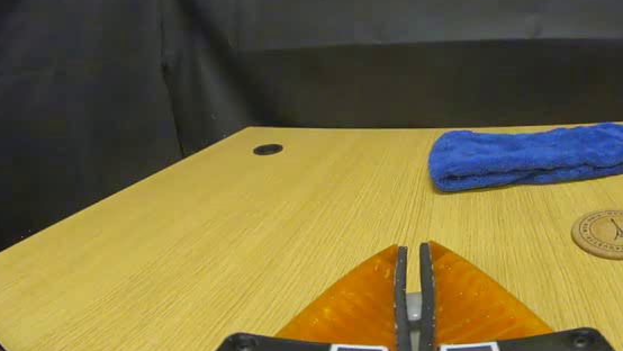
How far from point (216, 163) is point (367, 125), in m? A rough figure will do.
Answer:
0.29 m
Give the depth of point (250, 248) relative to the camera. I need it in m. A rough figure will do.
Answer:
0.34 m
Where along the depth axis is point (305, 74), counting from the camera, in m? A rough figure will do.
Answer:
0.68 m
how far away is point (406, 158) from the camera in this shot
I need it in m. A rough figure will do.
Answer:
0.51 m
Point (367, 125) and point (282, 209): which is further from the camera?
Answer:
point (367, 125)
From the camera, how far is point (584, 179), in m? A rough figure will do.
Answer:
0.33 m
